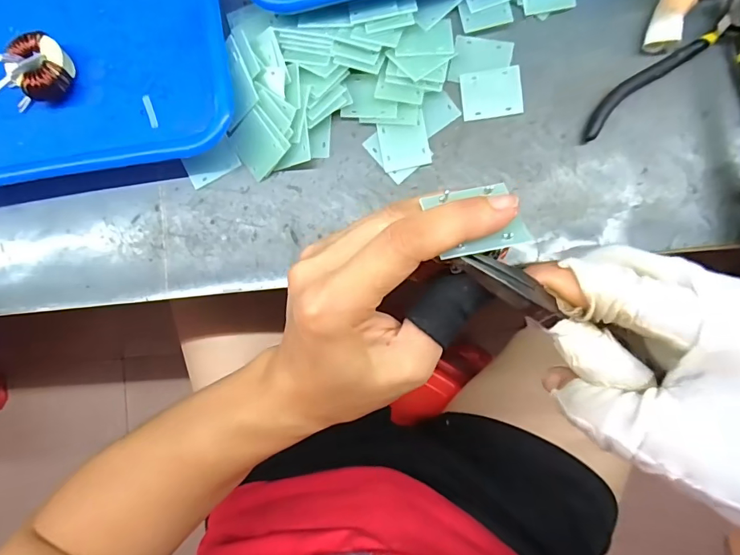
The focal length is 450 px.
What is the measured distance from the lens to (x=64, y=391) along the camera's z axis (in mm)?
1172

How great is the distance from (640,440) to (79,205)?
33.3cm

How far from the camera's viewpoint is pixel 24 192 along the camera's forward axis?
0.284 metres

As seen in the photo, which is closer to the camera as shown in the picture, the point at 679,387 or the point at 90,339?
the point at 679,387

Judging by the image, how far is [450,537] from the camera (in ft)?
1.072

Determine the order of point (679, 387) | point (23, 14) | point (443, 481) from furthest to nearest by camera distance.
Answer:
point (443, 481) > point (23, 14) > point (679, 387)

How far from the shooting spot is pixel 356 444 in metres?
0.427

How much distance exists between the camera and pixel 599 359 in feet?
0.608

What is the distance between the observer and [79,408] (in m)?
1.228

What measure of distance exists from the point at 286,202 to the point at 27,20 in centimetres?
23.0

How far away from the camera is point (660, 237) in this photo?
280 mm

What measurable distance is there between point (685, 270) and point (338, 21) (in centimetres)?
22.7

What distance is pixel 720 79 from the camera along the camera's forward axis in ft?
0.955

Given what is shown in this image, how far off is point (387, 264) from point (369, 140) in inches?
5.82

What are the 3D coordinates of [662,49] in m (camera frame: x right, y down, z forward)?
(0.170, -0.134, 0.283)

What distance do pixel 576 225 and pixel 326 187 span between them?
15.2 centimetres

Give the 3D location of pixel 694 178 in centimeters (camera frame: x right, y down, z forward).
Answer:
(18.6, -5.8, 28.1)

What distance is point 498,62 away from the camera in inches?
11.15

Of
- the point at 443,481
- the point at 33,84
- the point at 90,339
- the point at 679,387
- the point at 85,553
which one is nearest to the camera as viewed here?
the point at 679,387

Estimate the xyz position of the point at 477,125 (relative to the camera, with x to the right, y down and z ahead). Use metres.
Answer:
(0.065, -0.093, 0.284)

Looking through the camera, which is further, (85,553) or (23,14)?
(23,14)

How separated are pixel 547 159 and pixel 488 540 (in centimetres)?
27.5

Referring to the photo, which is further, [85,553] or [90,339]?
[90,339]
